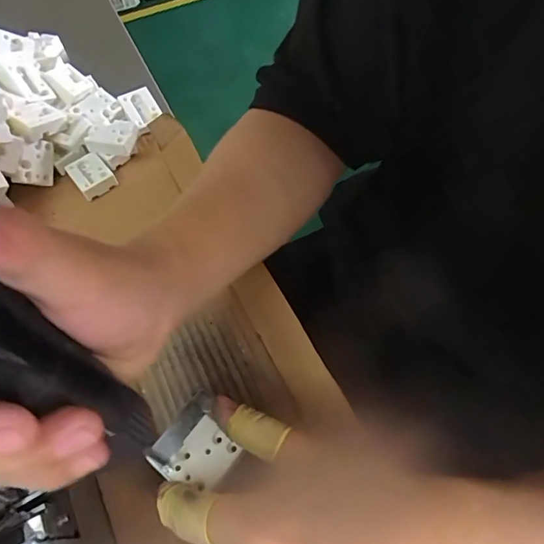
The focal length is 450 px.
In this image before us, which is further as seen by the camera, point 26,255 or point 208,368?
point 208,368

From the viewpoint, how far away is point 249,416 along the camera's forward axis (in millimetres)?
228

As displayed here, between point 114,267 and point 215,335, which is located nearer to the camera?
point 114,267

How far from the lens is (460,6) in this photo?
0.232m

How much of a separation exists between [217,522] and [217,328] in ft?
0.454

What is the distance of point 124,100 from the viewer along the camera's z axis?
1.294ft

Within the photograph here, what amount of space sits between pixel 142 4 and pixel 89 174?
192.9 cm

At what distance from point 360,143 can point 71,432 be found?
26.3cm

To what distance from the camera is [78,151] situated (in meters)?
0.371

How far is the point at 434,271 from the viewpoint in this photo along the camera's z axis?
39.9 cm

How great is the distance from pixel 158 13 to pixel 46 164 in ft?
5.871

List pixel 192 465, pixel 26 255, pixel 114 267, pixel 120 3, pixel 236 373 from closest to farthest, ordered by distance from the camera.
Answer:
pixel 26 255
pixel 114 267
pixel 192 465
pixel 236 373
pixel 120 3

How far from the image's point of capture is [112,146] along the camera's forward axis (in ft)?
1.192

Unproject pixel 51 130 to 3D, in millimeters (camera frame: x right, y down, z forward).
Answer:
(-180, -115, 363)

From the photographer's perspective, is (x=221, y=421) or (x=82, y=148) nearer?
(x=221, y=421)

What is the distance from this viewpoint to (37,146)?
0.356m

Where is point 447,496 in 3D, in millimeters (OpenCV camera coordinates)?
(77, 98, 197)

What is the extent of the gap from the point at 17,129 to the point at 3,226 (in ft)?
0.945

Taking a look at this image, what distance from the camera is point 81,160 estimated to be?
37.3 cm

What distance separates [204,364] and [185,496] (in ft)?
0.340

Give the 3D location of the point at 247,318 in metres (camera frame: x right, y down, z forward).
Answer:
(-0.017, 0.032, 0.307)

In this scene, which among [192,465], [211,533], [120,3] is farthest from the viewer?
[120,3]

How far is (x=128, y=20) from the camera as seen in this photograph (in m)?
1.864
